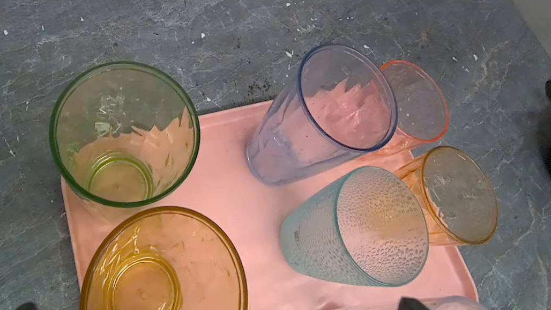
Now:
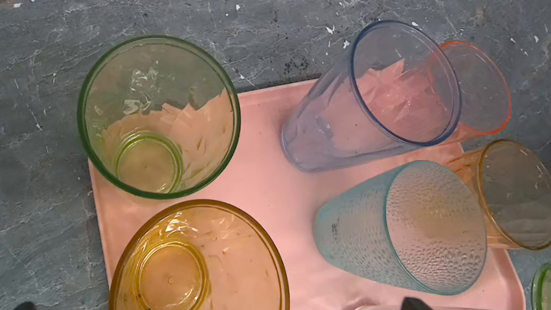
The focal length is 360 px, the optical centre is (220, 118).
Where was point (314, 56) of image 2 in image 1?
[276, 78]
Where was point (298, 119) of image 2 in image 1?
[259, 135]
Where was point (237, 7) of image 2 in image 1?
[202, 36]
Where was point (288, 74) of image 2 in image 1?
[252, 96]
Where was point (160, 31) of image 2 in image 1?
[130, 59]
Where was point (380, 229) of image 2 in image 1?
[333, 230]
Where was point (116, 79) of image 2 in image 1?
[86, 104]
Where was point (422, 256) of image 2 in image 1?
[370, 252]
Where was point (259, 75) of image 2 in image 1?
[224, 97]
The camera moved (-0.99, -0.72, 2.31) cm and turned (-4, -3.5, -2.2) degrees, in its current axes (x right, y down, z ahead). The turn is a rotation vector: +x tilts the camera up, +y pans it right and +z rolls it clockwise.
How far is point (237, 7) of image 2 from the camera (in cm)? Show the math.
In image 1: (202, 36)
Lens distortion: small, but non-square pixels can throw off triangulation
Depth ≈ 39.4 cm
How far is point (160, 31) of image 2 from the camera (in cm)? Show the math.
In image 1: (130, 59)
Lens distortion: small, but non-square pixels can throw off triangulation
Depth ≈ 36.1 cm
